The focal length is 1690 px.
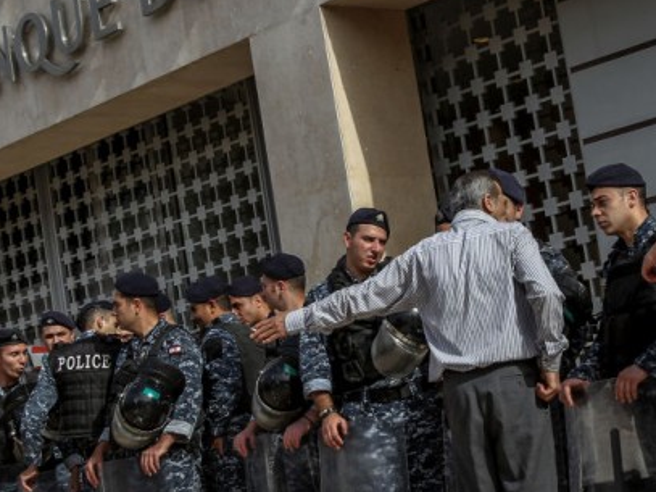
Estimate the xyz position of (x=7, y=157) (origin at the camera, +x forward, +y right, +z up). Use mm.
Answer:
(14767, -2816, 778)

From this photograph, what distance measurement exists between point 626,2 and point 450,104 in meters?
1.76

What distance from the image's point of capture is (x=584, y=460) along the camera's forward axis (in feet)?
20.7

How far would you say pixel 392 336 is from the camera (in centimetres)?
687

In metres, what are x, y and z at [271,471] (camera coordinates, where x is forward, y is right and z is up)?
(7.65, -0.26, -1.02)

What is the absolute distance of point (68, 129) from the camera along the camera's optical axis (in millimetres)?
14069

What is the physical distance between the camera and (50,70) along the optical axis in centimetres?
1372

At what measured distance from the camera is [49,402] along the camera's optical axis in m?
9.31

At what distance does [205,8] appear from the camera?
12.3 meters

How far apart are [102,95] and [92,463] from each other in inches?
205

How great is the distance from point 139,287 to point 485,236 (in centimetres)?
271

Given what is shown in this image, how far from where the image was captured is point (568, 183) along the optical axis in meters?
11.2

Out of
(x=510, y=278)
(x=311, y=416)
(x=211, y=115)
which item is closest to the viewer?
(x=510, y=278)

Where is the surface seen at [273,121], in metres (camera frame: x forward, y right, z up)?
(11.90, -0.39, 0.88)

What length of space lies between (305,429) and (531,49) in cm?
477

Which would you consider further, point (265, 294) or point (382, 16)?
point (382, 16)

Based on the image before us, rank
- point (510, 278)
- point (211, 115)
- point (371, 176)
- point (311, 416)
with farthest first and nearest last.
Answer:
point (211, 115) > point (371, 176) > point (311, 416) > point (510, 278)

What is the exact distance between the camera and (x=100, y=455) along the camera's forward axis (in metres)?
8.73

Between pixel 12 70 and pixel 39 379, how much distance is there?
5.26 m

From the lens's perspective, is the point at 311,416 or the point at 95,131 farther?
the point at 95,131

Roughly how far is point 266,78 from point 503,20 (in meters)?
1.71

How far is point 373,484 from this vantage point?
701cm
